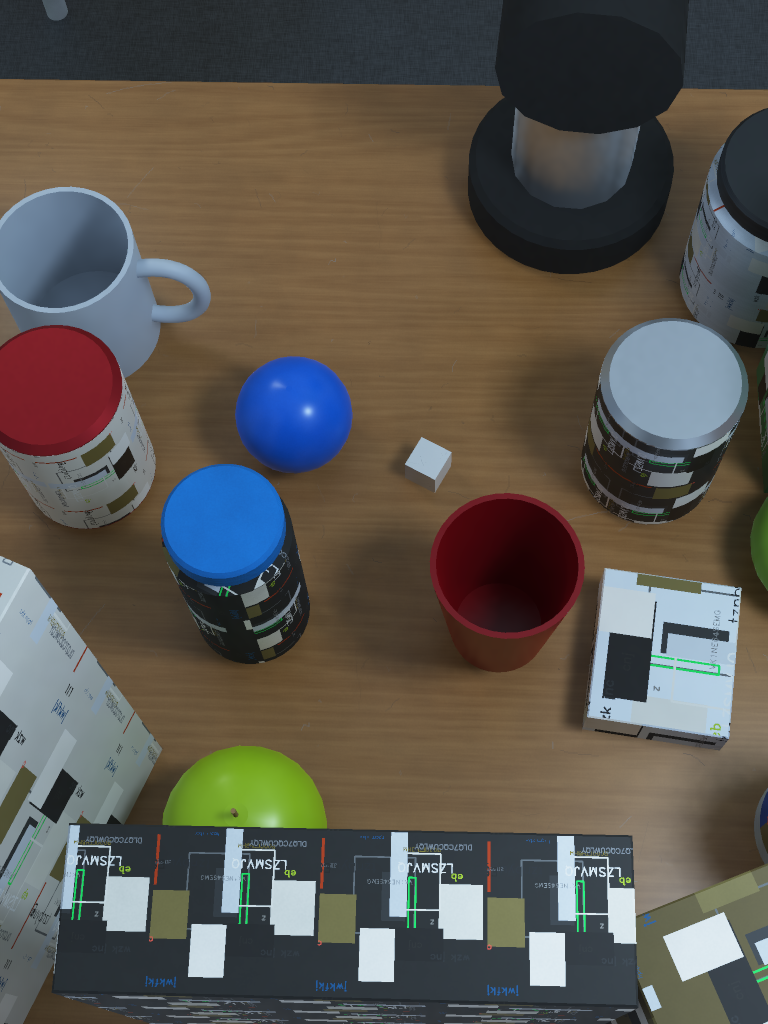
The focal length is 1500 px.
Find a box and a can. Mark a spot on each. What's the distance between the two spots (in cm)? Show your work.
Box: at (663, 659), depth ≈ 78.1 cm
Can: at (662, 419), depth ≈ 74.1 cm
Offset across the image ≈ 12.3 cm
Depth offset = 78.1 - 74.1 = 4.0 cm
Straight-line distance = sqrt(offset across the image^2 + depth offset^2) = sqrt(12.3^2 + 4.0^2) = 12.9 cm
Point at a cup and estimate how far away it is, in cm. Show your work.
Pixel: (505, 577)
Opposite edges: (439, 531), (560, 622)
Size in pixels = sqrt((560 - 439)^2 + (622 - 531)^2) = 151 px
Real size ≈ 7.4 cm
Distance = focal length * real size / size in pixels = 1500 * 7.4 / 151 = 73.5 cm
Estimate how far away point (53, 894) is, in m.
0.712
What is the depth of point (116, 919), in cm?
49.3
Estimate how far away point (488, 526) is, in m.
0.763
